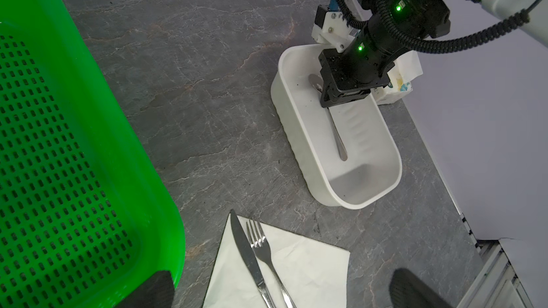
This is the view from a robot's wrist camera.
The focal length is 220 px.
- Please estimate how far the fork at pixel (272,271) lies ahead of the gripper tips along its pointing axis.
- 13.9 cm along the approach axis.
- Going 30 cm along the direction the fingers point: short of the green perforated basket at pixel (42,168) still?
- No.
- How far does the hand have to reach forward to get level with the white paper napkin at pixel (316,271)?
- 15.7 cm from the fingertips.
